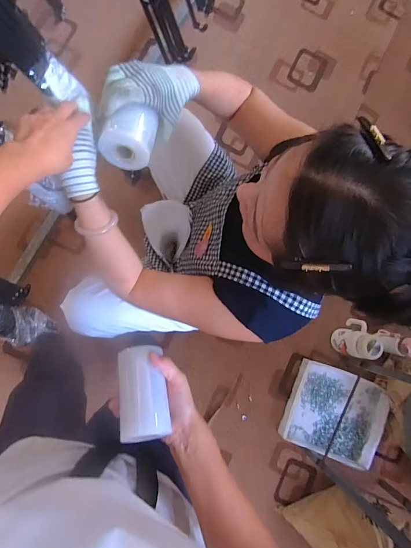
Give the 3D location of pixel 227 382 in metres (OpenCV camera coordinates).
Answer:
(0.088, 0.427, 1.298)

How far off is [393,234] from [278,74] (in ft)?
4.719

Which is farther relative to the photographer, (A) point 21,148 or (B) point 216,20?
(B) point 216,20

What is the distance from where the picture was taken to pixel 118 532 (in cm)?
23.6

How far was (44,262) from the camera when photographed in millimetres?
1241

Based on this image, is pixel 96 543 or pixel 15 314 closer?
pixel 96 543

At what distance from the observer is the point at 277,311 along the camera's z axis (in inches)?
21.51

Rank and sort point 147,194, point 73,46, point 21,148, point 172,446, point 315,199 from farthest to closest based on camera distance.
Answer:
1. point 73,46
2. point 147,194
3. point 172,446
4. point 21,148
5. point 315,199

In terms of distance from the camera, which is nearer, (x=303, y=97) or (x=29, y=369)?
(x=29, y=369)

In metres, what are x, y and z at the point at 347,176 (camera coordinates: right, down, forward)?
(0.125, -0.085, 0.289)

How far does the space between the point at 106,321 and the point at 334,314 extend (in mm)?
951

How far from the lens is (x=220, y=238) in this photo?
0.607m

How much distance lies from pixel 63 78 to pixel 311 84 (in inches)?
51.89

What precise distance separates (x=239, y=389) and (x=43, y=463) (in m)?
1.009

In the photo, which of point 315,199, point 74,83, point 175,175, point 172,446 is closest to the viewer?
point 315,199

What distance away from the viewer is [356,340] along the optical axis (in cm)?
123.8

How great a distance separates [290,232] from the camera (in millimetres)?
312

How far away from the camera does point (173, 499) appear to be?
1.366 feet

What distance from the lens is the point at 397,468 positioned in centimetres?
129.6

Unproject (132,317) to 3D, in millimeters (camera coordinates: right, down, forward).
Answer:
(-186, 111, 841)

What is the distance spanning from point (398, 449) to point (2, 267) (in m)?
1.682

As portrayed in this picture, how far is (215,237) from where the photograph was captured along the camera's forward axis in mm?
633

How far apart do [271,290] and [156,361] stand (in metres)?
0.233
